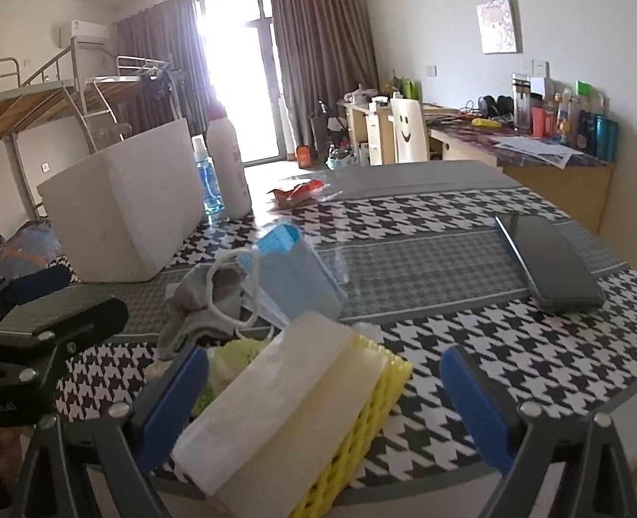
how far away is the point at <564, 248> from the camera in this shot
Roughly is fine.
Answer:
About 22 cm from the camera.
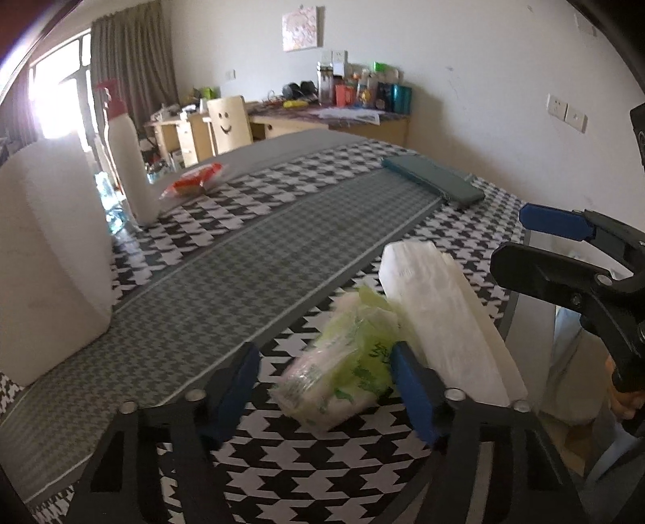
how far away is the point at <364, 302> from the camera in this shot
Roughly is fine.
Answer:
About 12 cm from the camera.
